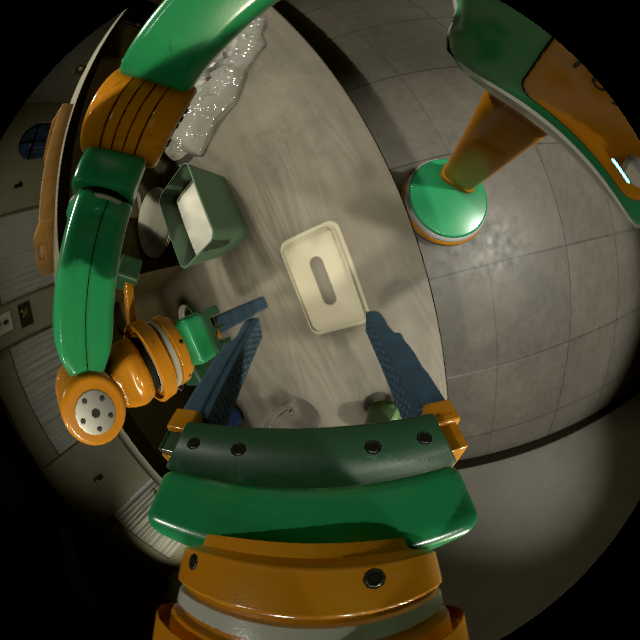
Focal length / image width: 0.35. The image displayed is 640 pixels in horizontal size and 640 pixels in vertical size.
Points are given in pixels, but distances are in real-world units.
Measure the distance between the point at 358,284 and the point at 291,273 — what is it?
13.4 cm

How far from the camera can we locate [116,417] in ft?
0.30

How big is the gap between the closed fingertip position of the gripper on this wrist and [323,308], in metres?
0.27

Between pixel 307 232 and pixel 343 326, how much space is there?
0.631 ft

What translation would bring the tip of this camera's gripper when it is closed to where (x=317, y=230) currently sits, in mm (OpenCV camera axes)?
(1, -169, 218)

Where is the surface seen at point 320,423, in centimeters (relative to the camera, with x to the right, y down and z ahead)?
(0.1, 28.1, 55.5)

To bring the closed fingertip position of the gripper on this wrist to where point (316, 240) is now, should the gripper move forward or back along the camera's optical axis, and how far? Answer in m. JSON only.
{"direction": "forward", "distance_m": 0.225}

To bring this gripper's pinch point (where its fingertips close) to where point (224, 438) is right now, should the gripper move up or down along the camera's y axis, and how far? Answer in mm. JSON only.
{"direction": "down", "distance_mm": 32}

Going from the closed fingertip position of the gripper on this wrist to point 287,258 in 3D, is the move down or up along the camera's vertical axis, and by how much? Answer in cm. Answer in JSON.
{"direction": "up", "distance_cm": 12.6}

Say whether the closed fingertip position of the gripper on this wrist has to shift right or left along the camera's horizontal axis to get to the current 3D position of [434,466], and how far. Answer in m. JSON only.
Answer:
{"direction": "right", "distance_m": 0.034}

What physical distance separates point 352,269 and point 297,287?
0.12 m

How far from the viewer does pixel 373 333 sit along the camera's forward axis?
14.4cm

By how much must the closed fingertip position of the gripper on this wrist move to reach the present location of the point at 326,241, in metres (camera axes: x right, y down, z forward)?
(0.017, -0.147, 0.219)

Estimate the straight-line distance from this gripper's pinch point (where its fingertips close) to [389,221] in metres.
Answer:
0.28

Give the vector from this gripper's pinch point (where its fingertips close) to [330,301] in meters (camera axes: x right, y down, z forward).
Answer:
(0.026, -0.039, 0.262)

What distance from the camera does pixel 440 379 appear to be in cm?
40.0

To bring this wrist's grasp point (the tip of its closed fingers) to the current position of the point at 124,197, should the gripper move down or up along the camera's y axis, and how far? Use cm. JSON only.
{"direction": "up", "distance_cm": 8.4}

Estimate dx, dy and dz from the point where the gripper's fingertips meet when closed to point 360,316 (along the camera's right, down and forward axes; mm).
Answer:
(82, -10, 244)

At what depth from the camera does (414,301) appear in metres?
0.37

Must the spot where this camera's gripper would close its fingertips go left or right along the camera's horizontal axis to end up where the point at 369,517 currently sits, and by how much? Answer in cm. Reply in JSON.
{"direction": "right", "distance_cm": 1.6}
